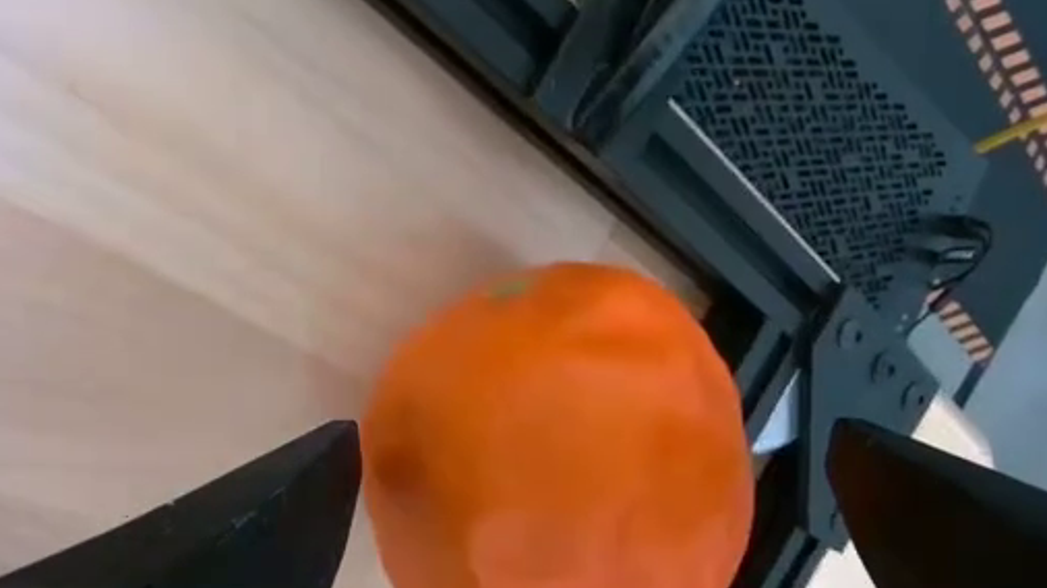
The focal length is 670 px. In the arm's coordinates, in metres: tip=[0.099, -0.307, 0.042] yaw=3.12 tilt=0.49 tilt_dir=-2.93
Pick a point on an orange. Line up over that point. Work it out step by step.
Orange: at (557, 471)
Where the gripper would land: (591, 442)
Offset right in the image ~ -0.007 m
Offset up in the image ~ -0.002 m
Image right, in the arm's axes = (cos(yaw), sin(yaw)) = (cos(3.12), sin(3.12)) = (-1.000, 0.022)
Image up, in the arm's axes = (-sin(yaw), cos(yaw)) = (-0.022, -1.000)
Move = offset right * image right + offset up * image up = -0.007 * (-1.000, 0.022) + (-0.002) * (-0.022, -1.000) = (0.007, 0.002) m
Goal = tip + move = (0.099, -0.307) + (0.007, 0.002) = (0.106, -0.305) m
Length of the move = sqrt(0.007**2 + 0.002**2) = 0.007 m
Lined up before moving (within 0.02 m)? 0.007 < 0.02, so yes
